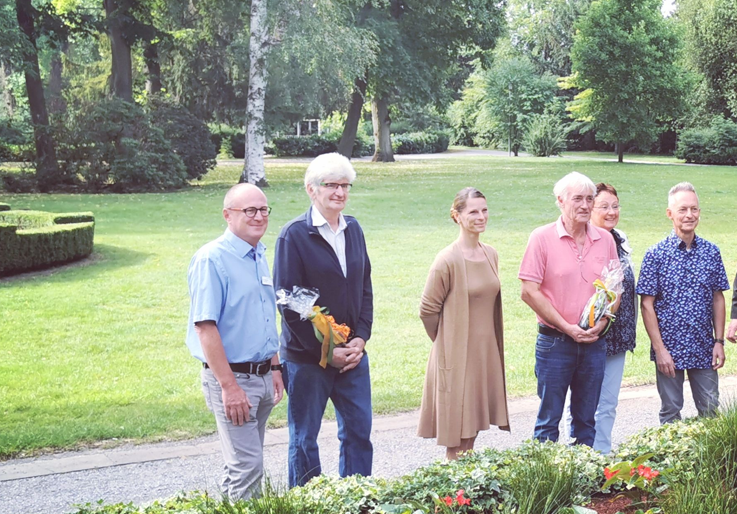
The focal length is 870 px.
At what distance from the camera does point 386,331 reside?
10.3m

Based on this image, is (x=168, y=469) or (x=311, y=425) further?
(x=168, y=469)

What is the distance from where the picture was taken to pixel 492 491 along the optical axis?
150 inches

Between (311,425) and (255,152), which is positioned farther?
(255,152)

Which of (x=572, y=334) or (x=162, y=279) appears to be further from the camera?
(x=162, y=279)

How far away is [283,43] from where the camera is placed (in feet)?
90.8

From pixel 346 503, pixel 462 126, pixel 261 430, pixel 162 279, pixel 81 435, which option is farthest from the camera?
pixel 462 126

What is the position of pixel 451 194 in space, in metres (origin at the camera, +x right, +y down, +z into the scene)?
(2.66, -2.00, 27.95)

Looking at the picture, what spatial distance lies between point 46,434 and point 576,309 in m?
4.14

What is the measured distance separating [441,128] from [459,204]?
64.5m

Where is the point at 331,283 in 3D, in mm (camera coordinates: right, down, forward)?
(-202, 143, 4772)

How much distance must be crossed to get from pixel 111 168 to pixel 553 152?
33228 mm

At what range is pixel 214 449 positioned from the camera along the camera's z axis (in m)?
6.44

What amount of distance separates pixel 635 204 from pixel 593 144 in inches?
1493

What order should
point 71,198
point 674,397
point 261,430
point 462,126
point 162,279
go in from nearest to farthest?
point 261,430 → point 674,397 → point 162,279 → point 71,198 → point 462,126

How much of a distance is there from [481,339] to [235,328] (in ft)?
5.06

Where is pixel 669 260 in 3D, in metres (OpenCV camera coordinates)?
(1.94, 0.03, 5.57)

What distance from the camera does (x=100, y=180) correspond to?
94.8 feet

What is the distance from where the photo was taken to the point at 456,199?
16.1 feet

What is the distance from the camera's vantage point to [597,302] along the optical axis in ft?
16.6

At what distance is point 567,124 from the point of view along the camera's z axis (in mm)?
59436

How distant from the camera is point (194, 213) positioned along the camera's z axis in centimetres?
2242

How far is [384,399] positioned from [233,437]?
11.6ft
